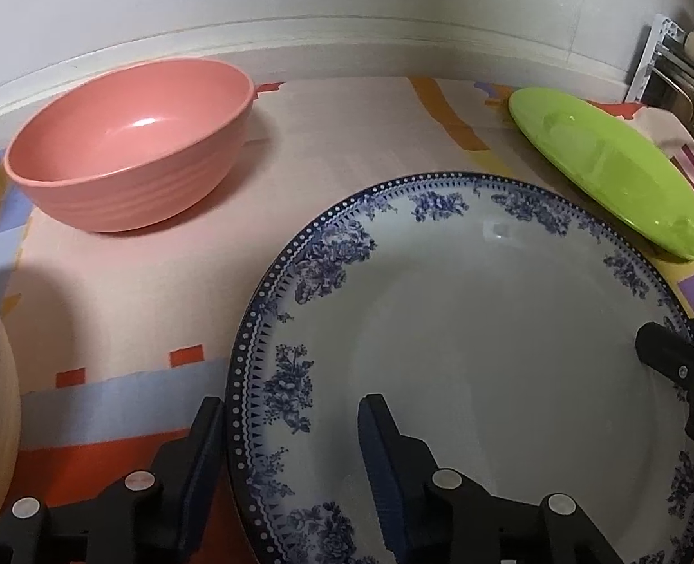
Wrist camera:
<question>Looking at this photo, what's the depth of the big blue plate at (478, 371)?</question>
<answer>approximately 13.8 cm</answer>
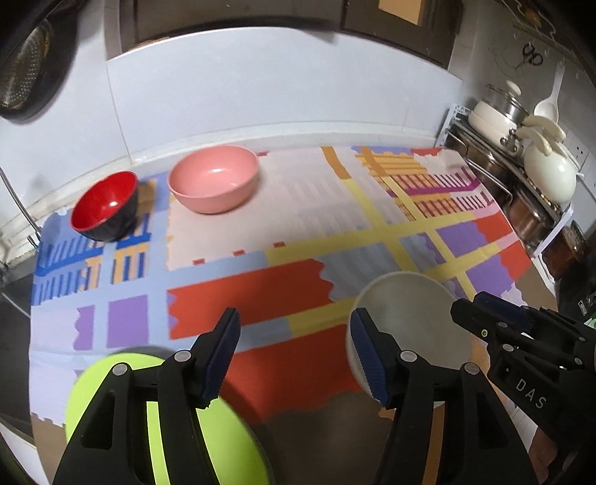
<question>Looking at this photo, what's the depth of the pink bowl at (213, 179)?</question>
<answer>approximately 31.5 cm</answer>
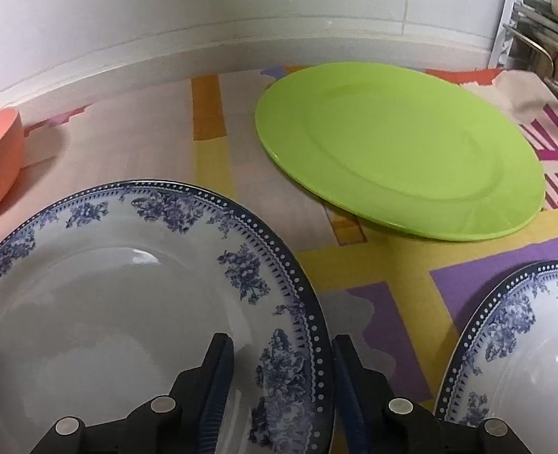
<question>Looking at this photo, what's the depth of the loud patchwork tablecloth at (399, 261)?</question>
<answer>approximately 15.8 cm</answer>
